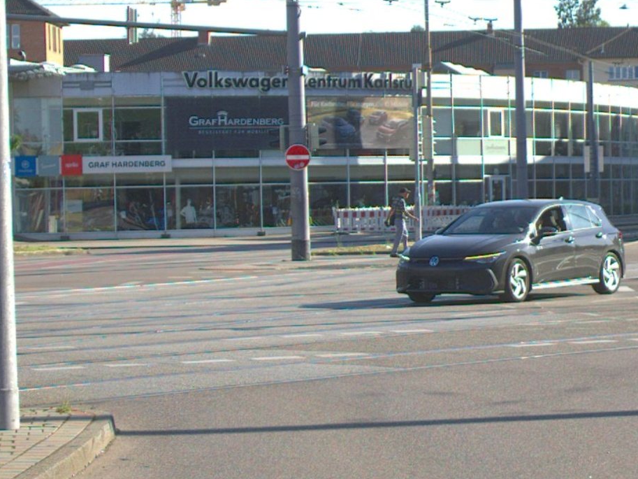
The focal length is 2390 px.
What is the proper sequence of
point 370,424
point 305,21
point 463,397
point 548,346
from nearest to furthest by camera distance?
point 370,424 → point 463,397 → point 548,346 → point 305,21

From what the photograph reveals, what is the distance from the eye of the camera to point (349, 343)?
25.2 metres

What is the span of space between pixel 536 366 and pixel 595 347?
2624mm

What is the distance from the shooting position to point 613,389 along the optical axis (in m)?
19.3

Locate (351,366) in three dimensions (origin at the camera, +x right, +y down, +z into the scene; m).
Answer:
(0.29, 1.12, 21.29)

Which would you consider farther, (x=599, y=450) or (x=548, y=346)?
(x=548, y=346)

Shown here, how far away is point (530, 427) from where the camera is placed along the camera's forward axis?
16.5 metres

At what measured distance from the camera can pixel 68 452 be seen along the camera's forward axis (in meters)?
13.9

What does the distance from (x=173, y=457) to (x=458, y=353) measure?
8807 mm

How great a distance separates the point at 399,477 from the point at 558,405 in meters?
4.61

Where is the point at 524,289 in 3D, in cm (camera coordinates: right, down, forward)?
(287, 69, 3338)

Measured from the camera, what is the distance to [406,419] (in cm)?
1692

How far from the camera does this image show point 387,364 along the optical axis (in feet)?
71.6

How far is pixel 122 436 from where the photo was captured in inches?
592

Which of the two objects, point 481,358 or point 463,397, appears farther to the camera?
point 481,358

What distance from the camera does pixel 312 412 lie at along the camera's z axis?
687 inches

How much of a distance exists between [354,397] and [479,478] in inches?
194

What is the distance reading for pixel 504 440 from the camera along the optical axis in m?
15.7

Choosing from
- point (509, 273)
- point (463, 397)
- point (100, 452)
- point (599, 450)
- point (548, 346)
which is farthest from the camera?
point (509, 273)

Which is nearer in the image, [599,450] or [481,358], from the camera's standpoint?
[599,450]

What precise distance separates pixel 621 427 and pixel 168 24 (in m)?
41.6

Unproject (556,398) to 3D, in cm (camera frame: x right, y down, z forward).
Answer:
(185, 123, 1864)

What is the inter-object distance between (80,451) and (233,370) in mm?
7591
